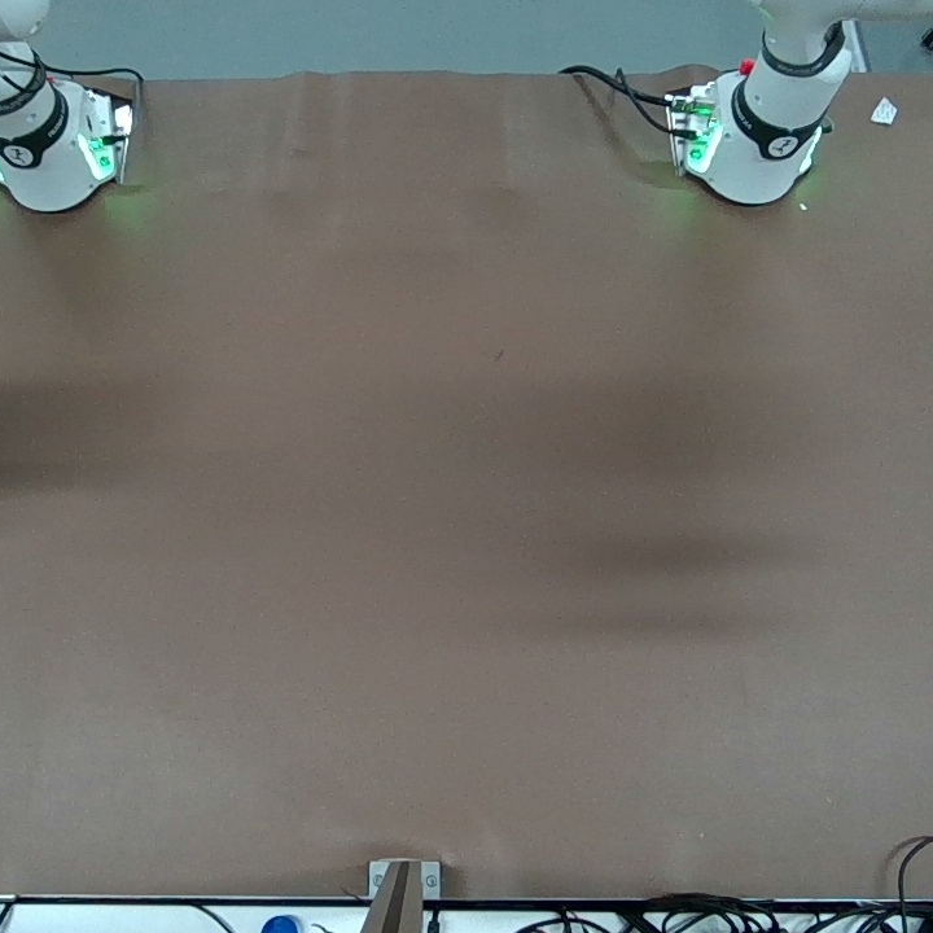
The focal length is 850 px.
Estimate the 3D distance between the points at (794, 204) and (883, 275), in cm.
16.3
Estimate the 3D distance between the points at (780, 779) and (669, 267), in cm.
70.2
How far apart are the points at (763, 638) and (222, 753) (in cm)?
67.2
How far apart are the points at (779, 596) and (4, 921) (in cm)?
99.1
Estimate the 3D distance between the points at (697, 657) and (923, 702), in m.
0.27
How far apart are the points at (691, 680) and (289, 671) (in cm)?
48.8
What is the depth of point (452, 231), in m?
1.26
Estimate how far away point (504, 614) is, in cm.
106.5
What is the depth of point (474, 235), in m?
1.26
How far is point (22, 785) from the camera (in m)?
1.01
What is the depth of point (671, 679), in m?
1.03
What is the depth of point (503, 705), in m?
1.03
